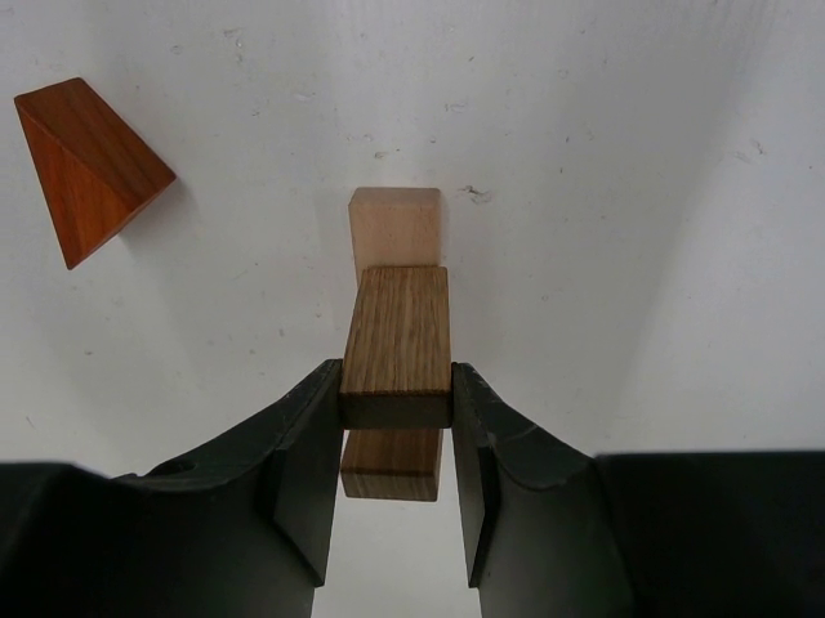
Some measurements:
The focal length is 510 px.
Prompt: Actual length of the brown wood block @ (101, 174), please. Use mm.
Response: about 50 mm

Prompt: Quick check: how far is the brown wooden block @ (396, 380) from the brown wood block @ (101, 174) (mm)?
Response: about 112 mm

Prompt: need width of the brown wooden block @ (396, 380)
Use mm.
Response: about 28 mm

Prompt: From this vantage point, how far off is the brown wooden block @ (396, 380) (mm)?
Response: about 131 mm

